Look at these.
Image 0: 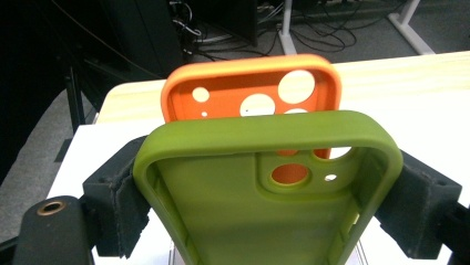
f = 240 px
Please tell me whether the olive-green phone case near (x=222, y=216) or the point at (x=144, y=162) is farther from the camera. The olive-green phone case near (x=222, y=216)
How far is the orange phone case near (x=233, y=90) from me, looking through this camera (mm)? 87 mm
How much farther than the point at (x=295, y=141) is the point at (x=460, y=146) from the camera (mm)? 171 mm
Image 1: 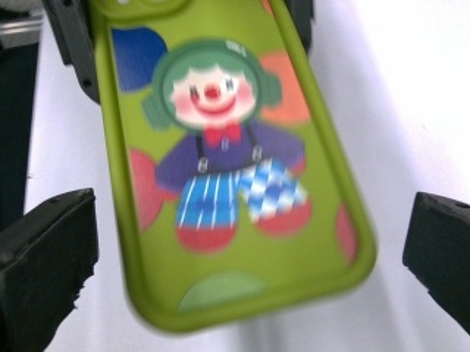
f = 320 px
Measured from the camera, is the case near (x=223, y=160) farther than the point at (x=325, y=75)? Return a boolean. False
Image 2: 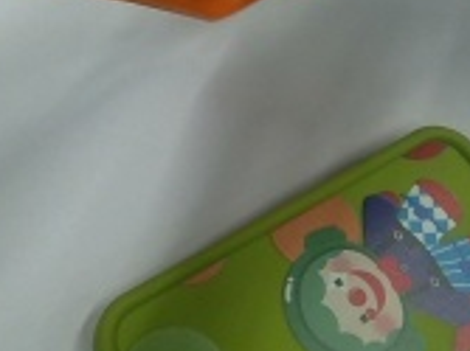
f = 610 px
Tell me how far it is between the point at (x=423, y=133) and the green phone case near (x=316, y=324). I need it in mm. 84 mm
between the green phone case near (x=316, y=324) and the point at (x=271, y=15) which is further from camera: The point at (x=271, y=15)
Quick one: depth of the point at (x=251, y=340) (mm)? 184 mm
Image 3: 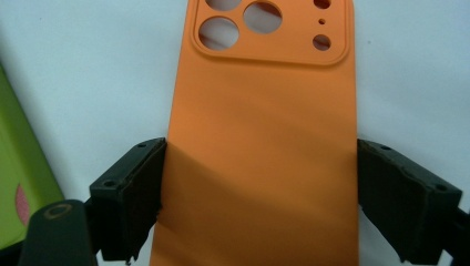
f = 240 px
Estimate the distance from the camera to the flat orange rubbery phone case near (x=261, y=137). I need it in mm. 82 mm
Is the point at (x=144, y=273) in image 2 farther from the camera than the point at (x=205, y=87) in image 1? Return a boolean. True
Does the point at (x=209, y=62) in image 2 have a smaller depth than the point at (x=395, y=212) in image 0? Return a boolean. False
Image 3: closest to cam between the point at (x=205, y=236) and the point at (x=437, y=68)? The point at (x=205, y=236)
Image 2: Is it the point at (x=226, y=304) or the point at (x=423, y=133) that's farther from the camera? The point at (x=423, y=133)
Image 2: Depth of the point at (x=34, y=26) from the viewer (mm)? 232 mm
